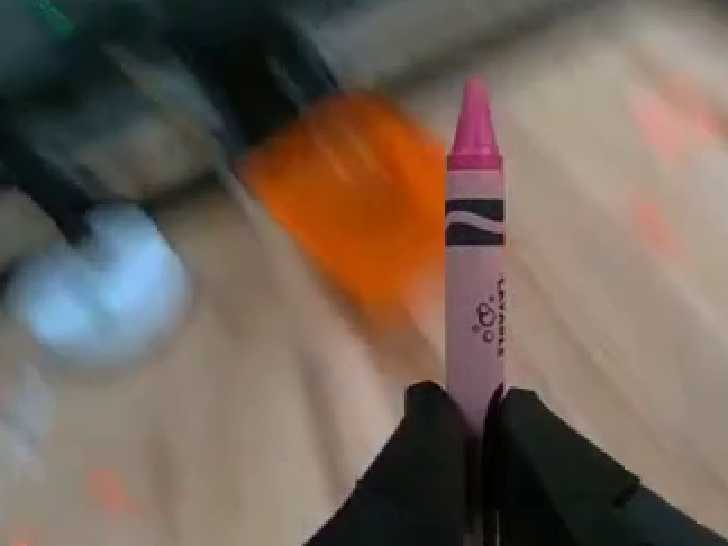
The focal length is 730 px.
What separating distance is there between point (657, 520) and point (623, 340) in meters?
0.342

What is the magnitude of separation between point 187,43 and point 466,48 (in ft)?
0.848

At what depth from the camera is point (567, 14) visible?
663 mm

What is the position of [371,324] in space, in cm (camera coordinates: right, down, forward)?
(0.6, 3.4, 47.3)

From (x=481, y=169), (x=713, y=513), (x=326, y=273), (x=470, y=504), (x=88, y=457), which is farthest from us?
(x=326, y=273)

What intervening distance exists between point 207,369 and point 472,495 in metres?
0.453

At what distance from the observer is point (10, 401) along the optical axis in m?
0.565

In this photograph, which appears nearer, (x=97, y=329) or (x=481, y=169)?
(x=481, y=169)

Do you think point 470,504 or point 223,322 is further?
point 223,322

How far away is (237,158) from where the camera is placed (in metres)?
0.643

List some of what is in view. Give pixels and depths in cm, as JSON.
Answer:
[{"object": "slim pink wax crayon", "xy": [472, 279], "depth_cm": 9.6}]

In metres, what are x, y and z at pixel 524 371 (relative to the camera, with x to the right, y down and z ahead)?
(0.090, 0.055, 0.397)

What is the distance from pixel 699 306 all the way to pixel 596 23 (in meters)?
0.354

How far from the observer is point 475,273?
96 millimetres

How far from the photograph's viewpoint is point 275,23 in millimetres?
603

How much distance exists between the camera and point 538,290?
1.433 feet

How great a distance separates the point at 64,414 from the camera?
53.0 centimetres

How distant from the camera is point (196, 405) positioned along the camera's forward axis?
483 millimetres
